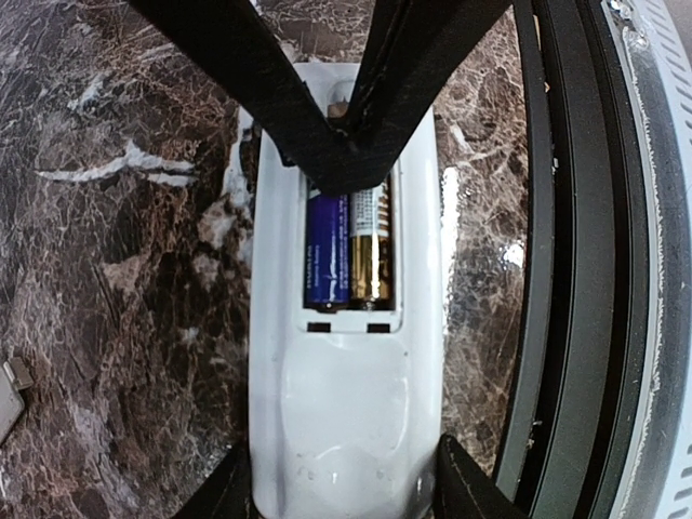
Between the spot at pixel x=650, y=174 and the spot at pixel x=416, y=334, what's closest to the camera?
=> spot at pixel x=416, y=334
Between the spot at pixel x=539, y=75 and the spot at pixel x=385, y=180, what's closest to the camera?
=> spot at pixel x=385, y=180
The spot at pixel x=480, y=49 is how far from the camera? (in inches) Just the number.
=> 4.8
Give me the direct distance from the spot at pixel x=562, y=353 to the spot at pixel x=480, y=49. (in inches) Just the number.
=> 4.6
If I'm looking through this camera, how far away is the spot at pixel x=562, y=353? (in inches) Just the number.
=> 4.1
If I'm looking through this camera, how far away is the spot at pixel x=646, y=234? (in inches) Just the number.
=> 4.3
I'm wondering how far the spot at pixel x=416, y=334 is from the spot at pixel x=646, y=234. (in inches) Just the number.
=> 4.3
